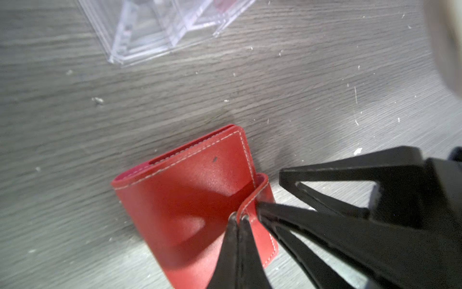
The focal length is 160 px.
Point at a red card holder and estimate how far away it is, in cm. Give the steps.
Location: (180, 194)
Edges: (145, 241), (269, 185)
Size in pixels = sqrt((269 - 145)**2 + (241 - 185)**2) = 136 px
Real size ~ 7.3 cm
Distance from the camera = focal length * real size / size in pixels = 160 * 7.3 / 136 = 8.6 cm
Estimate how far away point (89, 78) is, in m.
0.08
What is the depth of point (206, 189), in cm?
8.9
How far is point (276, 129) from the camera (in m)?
0.13
